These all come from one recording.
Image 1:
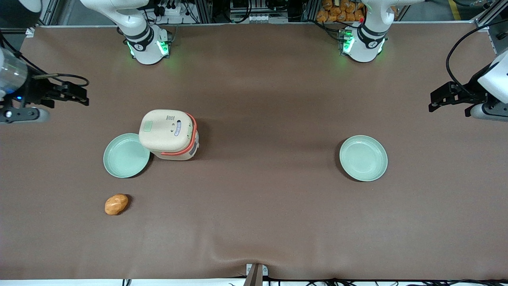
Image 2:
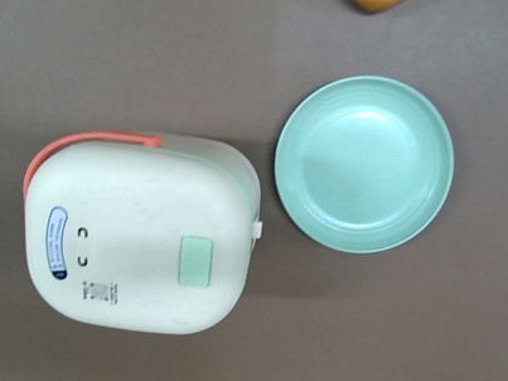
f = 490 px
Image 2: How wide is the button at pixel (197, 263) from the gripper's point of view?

2.7 centimeters

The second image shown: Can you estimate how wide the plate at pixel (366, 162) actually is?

20.3 centimeters

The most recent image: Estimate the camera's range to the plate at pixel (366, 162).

56.4 centimeters

